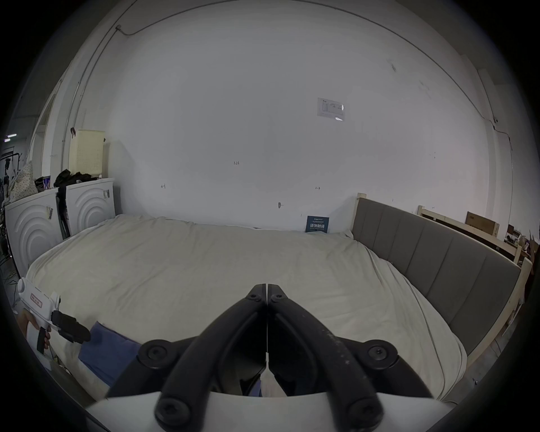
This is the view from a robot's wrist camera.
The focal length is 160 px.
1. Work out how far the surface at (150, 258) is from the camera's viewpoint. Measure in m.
0.570 metres.
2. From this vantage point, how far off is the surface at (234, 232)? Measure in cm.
101.1 centimetres.
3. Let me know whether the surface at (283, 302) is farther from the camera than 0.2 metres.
No.
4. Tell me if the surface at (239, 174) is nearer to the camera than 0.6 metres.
No.
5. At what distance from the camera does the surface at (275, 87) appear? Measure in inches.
37.6 inches.
